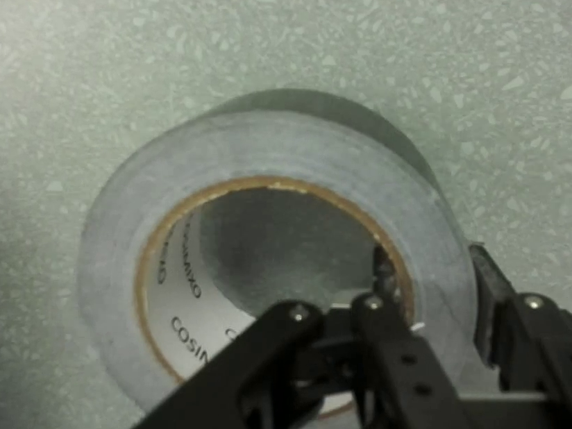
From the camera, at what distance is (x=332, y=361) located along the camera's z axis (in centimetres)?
11.8

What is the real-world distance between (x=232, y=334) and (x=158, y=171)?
90 mm

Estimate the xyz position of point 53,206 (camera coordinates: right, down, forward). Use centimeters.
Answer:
(-10.1, -0.3, 23.4)

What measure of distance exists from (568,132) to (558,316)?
0.292 ft

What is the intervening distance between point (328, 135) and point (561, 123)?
9.9 cm

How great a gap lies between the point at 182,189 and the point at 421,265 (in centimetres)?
6.9

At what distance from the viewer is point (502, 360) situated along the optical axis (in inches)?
5.21

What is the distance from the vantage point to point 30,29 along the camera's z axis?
20.9 centimetres

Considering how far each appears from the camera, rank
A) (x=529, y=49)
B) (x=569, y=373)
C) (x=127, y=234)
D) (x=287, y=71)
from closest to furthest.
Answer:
(x=569, y=373) → (x=127, y=234) → (x=529, y=49) → (x=287, y=71)

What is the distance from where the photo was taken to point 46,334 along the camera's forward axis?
0.258 metres

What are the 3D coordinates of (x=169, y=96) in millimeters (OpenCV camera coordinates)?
(-45, -47, 205)

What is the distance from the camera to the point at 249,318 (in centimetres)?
22.8

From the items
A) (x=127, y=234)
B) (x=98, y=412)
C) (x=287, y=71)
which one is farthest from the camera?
(x=98, y=412)

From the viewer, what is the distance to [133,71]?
0.674 feet

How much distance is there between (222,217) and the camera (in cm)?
21.8

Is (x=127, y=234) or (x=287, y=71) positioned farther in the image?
(x=287, y=71)

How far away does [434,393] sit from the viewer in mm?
86

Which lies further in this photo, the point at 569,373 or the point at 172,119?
the point at 172,119

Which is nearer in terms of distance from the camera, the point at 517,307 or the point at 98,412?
the point at 517,307

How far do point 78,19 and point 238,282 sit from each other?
0.398ft

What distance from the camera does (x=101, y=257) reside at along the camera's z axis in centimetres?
15.3

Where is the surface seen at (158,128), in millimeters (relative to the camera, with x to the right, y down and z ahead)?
(-51, -35, 211)

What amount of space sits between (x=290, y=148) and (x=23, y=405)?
230 mm
